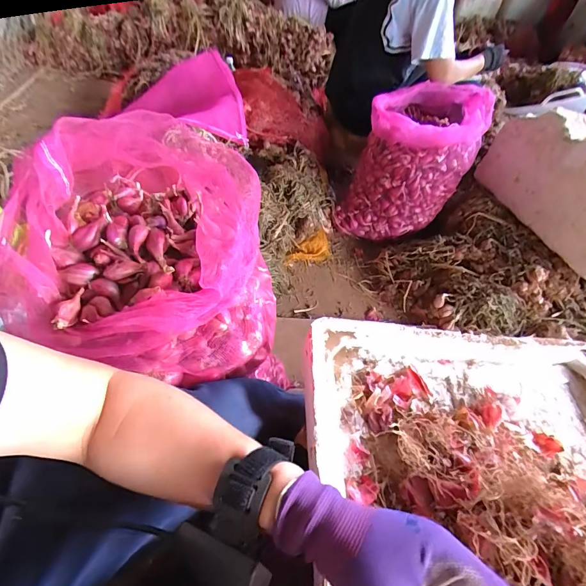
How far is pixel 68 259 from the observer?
42.2 cm

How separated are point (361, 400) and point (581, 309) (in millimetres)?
965

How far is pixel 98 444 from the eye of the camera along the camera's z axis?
0.925ft

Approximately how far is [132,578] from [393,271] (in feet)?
3.189

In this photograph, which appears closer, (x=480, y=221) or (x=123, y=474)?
(x=123, y=474)

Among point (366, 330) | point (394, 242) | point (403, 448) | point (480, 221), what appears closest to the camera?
point (403, 448)

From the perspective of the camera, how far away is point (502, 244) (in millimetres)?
1092

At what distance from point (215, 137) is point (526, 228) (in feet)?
3.355

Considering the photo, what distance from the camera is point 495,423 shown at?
0.412m

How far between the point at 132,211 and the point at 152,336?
20.9 centimetres

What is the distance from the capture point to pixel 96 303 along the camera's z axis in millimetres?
403

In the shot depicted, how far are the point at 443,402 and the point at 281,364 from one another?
46.7 cm

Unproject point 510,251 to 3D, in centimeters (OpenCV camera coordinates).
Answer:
(65.8, -12.6, 107.7)

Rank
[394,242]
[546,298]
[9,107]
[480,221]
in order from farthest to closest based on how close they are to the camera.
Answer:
[9,107] > [394,242] > [480,221] > [546,298]

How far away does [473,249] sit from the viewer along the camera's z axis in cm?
109.7

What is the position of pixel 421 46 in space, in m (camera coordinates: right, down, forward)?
(0.425, -0.817, 1.181)

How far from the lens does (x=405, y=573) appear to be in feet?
0.667

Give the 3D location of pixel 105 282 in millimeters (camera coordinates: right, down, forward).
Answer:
(-215, -12, 408)

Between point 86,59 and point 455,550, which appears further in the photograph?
point 86,59

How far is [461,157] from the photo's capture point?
1.070m

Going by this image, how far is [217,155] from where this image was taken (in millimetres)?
1101

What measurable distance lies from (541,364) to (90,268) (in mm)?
597

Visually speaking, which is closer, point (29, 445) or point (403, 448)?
point (29, 445)
